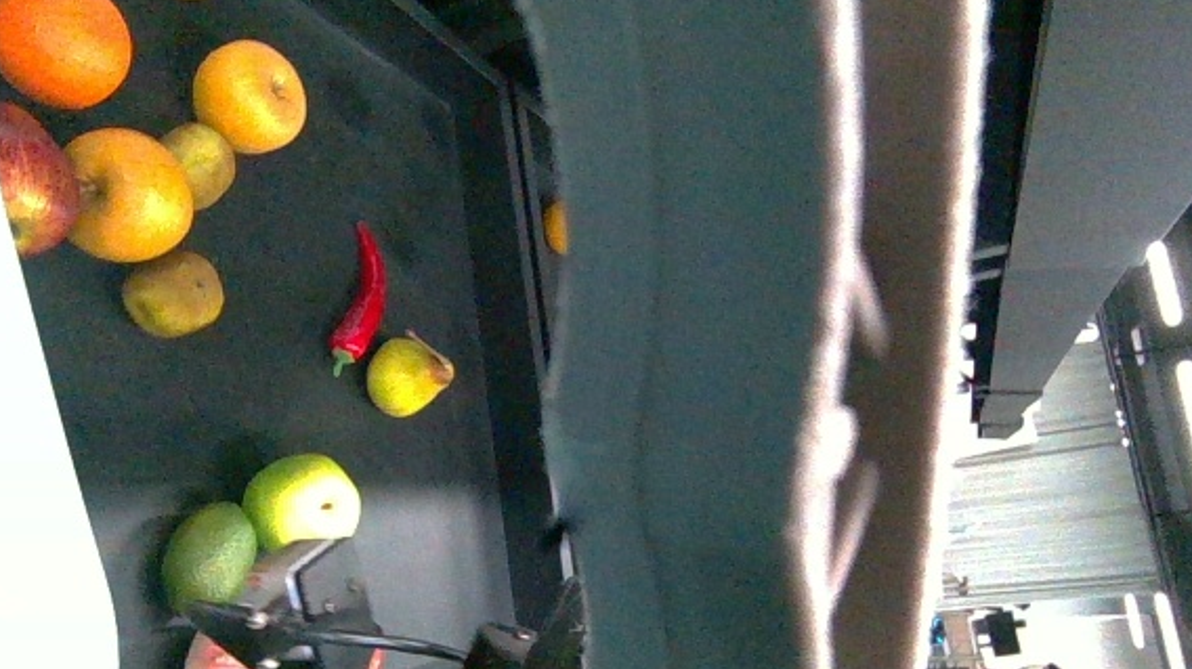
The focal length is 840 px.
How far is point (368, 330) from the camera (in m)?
0.734
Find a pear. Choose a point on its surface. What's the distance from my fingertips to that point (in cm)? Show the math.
Where the fingertips would meet: pixel (615, 604), depth ≈ 10.2 cm
Pear: pixel (406, 374), depth ≈ 74.5 cm
Forward = object depth − fingertip depth = 74.5 − 10.2 = 64.3 cm
Right of the fingertips ≈ -13.0 cm
Down from the fingertips ≈ -7.0 cm
Distance = √(forward² + right² + down²) = √(64.3² + (-13.0)² + (-7.0)²) = 66.0 cm
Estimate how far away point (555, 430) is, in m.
0.063
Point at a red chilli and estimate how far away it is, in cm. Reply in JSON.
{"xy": [359, 326], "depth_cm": 72.5}
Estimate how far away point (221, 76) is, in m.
0.599
